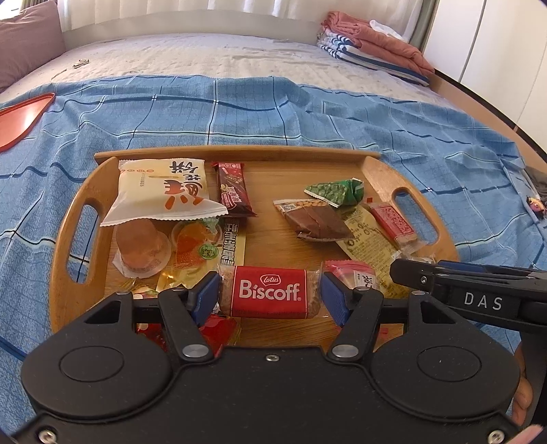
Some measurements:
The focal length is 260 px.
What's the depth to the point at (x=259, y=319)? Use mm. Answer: 168
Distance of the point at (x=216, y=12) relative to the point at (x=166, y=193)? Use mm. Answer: 1355
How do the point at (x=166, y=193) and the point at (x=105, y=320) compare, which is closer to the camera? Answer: point at (x=105, y=320)
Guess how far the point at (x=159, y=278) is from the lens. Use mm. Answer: 173
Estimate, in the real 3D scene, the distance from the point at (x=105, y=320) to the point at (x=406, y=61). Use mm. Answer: 1395
